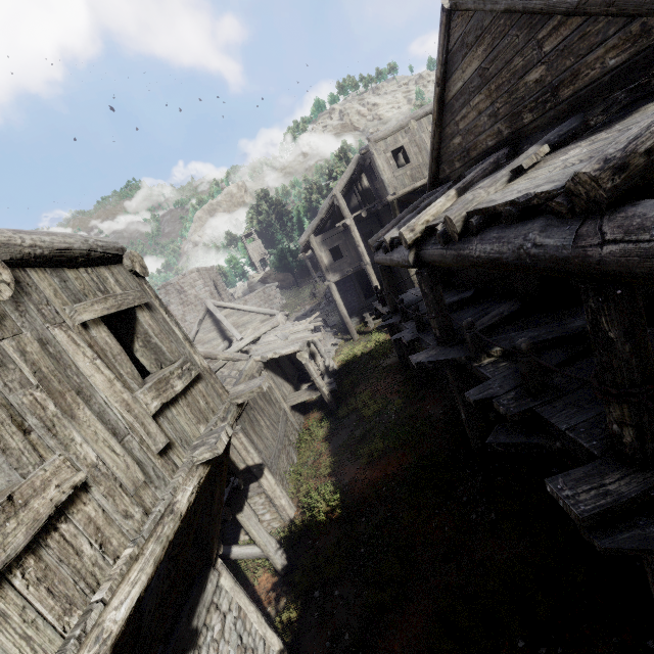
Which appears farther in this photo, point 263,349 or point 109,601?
point 263,349

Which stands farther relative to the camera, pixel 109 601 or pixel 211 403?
pixel 211 403

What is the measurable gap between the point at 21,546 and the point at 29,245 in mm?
2675

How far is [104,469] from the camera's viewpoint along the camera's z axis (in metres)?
2.83

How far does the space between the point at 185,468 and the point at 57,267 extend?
2595 millimetres

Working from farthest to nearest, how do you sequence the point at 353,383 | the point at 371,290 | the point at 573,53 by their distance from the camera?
the point at 371,290
the point at 353,383
the point at 573,53

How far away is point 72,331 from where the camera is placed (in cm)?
327

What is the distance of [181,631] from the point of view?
505 centimetres

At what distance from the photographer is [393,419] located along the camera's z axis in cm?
1211

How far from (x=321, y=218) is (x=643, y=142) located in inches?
785

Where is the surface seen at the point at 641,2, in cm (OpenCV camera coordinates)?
(338, -349, 352)

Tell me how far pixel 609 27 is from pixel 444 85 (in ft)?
13.6

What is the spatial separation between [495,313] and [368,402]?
8066mm

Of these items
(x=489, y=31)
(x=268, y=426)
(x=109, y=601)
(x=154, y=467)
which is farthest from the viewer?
(x=268, y=426)

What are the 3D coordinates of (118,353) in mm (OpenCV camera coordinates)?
(-2344, 292, 3668)

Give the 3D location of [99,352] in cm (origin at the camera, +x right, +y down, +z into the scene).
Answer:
(-242, 27, 348)

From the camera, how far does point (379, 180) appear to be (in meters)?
17.2

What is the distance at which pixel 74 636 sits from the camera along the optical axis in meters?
2.05

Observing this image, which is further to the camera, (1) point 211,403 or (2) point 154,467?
(1) point 211,403

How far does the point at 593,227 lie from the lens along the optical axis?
8.74 ft

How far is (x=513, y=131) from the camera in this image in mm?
6211

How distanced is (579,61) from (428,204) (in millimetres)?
4067

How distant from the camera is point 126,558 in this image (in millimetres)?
2559
